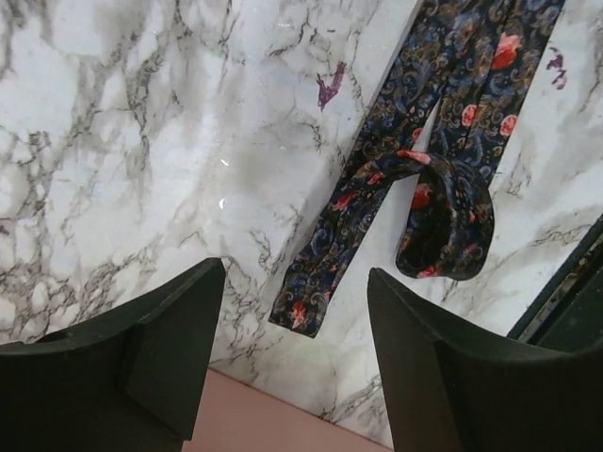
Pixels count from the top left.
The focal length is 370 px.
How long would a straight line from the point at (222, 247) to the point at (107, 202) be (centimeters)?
approx. 7.7 cm
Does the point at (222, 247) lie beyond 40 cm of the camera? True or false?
false
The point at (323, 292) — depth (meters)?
approx. 0.250 m
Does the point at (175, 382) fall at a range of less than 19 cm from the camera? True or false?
true
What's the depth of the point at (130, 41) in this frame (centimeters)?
approx. 19.8 cm
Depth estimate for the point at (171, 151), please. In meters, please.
approx. 0.221 m
